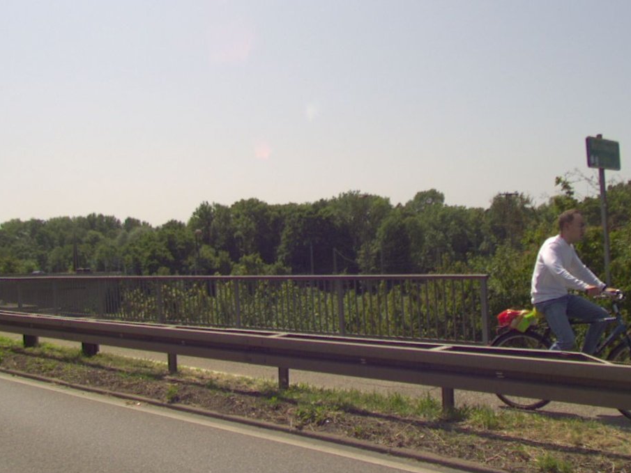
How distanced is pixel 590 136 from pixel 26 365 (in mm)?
8210

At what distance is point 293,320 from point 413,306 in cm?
205

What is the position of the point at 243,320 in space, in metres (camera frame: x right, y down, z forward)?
(-1.30, 1.46, 12.43)

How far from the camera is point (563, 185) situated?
14.2 meters

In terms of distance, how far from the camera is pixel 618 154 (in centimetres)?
840

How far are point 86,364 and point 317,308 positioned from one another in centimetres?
365

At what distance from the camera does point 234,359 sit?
7.33 m

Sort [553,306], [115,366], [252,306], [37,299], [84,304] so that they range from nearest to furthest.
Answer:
[553,306] < [115,366] < [252,306] < [84,304] < [37,299]

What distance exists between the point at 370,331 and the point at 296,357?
3.52 metres

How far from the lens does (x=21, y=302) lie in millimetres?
18150

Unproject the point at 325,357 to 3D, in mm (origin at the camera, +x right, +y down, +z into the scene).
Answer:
(90, 1106, 6514)

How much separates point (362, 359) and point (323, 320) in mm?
5195

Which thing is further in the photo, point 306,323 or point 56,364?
point 306,323

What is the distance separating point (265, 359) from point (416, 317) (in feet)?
13.1

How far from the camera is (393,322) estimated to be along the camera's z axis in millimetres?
10337

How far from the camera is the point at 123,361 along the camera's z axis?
9610 mm

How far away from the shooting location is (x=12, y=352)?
10956 millimetres

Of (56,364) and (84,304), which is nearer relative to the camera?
(56,364)

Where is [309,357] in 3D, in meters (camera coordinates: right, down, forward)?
(-0.07, 1.13, 6.65)

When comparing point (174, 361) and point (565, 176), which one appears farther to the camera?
point (565, 176)

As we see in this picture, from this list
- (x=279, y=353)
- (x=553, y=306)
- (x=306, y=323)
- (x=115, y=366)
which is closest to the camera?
(x=553, y=306)

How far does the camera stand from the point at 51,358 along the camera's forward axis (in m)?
10.1

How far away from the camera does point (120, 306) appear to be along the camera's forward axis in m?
14.3
